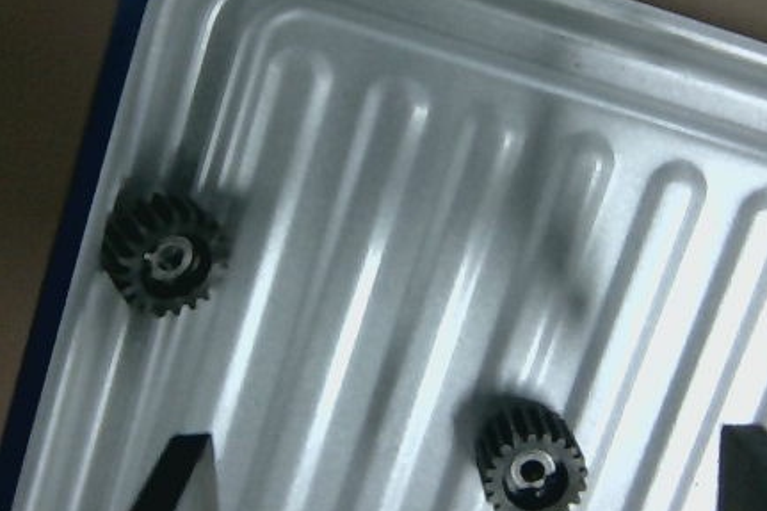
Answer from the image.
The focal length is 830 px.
Determine whether the small dark bearing gear at (166, 248) is narrower than 0.037 m. Yes or no? Yes
Estimate how far from the lens the small dark bearing gear at (166, 248) is. Give it in meters. ~0.157 m
